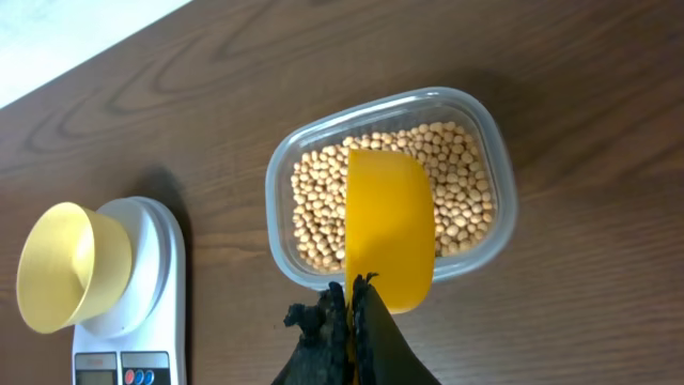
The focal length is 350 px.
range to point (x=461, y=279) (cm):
25.7
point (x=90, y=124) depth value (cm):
49.4
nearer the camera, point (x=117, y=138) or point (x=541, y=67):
point (x=541, y=67)
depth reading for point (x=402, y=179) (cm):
12.5
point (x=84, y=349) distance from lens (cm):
36.9
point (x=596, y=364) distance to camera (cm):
21.5
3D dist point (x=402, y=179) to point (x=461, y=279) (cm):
16.4
